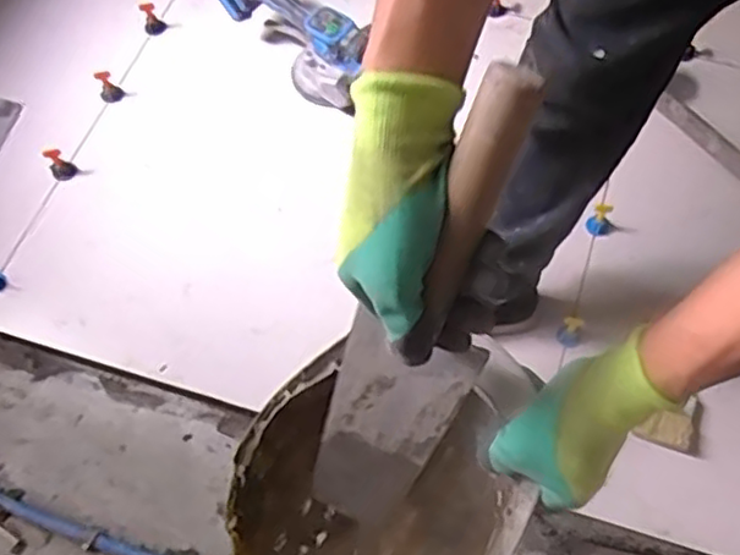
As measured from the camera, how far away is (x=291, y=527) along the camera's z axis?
60.2cm

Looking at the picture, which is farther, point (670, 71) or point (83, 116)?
point (83, 116)

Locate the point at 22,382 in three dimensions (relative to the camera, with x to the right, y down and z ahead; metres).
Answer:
(-0.466, 0.143, 1.054)

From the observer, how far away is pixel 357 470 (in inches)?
22.31

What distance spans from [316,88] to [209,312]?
0.373m

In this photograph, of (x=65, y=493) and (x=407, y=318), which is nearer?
(x=407, y=318)

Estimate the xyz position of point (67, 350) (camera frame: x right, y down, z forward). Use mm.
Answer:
(-411, 102, 1069)

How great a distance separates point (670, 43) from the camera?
2.116 feet

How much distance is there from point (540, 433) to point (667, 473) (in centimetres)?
53.2

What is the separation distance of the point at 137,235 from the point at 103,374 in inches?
8.25

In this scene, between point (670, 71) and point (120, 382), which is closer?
point (670, 71)

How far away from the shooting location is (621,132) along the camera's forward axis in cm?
72.6

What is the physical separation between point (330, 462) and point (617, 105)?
0.408m

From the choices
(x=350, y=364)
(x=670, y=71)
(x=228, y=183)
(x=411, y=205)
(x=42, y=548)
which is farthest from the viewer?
(x=228, y=183)

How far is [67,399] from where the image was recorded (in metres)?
1.044

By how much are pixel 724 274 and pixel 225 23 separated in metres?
1.049

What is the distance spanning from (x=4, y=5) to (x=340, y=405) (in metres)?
1.160

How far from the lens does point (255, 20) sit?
1.257 meters

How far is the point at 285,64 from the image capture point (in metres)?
1.237

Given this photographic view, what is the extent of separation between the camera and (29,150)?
119.2cm

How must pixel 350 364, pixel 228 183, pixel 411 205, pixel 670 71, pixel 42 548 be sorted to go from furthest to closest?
1. pixel 228 183
2. pixel 42 548
3. pixel 670 71
4. pixel 350 364
5. pixel 411 205

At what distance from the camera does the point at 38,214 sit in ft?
3.735

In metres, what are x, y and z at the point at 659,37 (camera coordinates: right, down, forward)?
(0.237, -0.195, 0.622)
